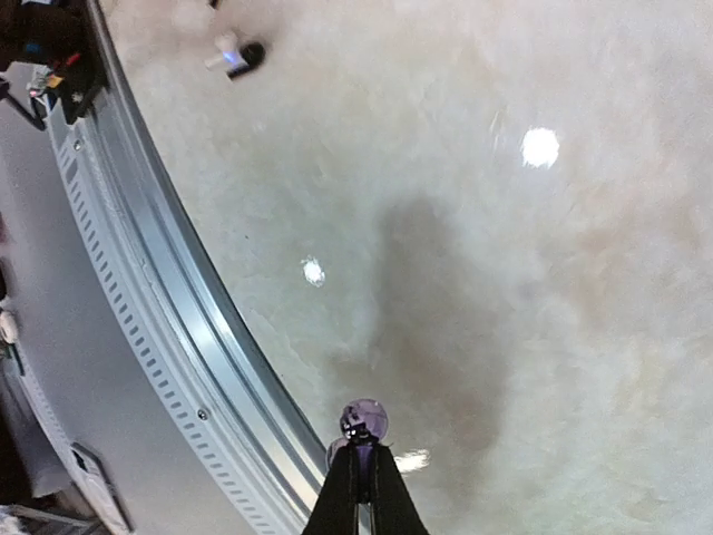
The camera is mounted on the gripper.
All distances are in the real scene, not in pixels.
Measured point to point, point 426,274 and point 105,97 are 31.4 centimeters apart.
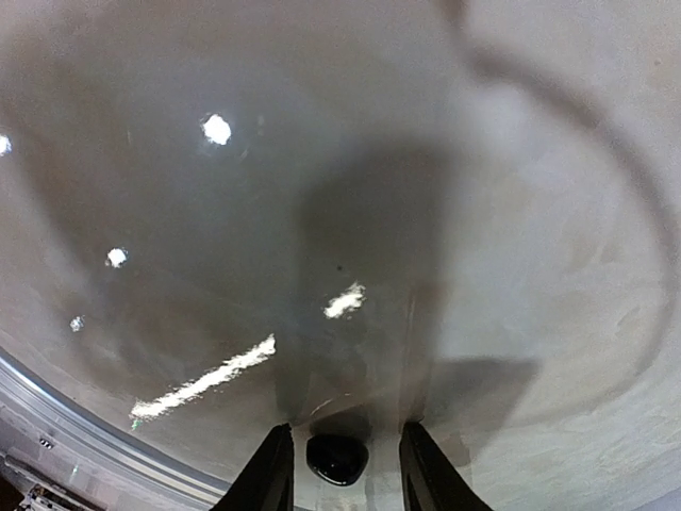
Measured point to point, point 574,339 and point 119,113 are 9.7 centimeters apart.
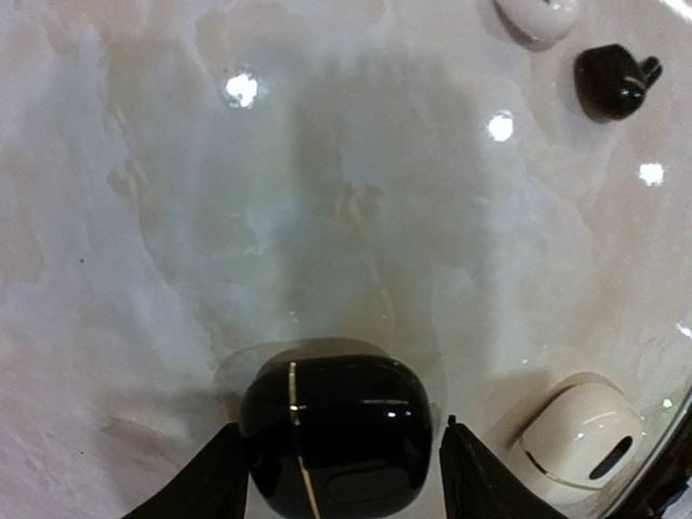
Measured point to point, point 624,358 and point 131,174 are 15.6 centimeters apart.
